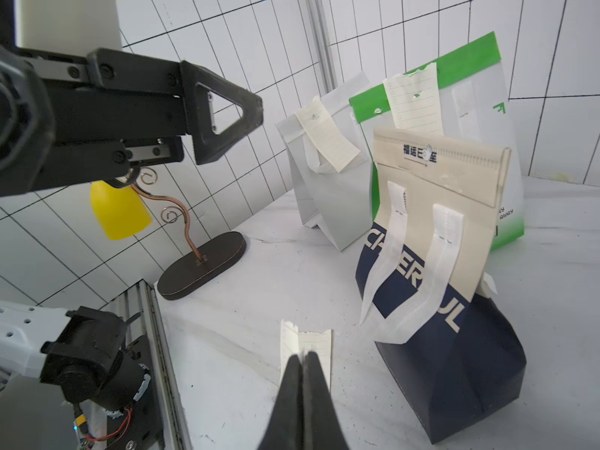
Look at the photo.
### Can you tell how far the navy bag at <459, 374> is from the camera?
199 mm

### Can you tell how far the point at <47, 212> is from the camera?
511 mm

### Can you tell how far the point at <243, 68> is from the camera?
650 mm

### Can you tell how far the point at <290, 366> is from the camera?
85 mm

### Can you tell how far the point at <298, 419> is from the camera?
65 mm

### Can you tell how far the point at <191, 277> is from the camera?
568 mm

